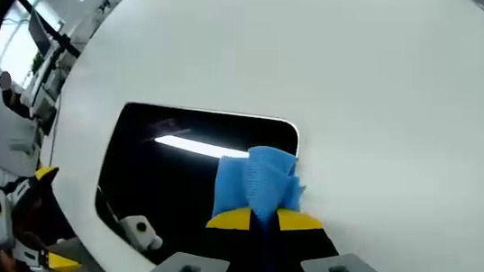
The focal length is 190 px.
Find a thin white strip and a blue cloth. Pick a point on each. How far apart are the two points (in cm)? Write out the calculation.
Thin white strip: at (211, 150), depth ≈ 15.6 cm
Blue cloth: at (260, 182), depth ≈ 10.7 cm
Difference in the image plane ≈ 4.2 cm
Depth difference = 15.6 - 10.7 = 4.9 cm
Distance = √(difference in the image plane² + depth difference²) = √(4.2² + 4.9²) = 6.5 cm
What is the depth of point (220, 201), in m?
0.12
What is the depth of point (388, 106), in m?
0.14
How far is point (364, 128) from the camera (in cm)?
13.7
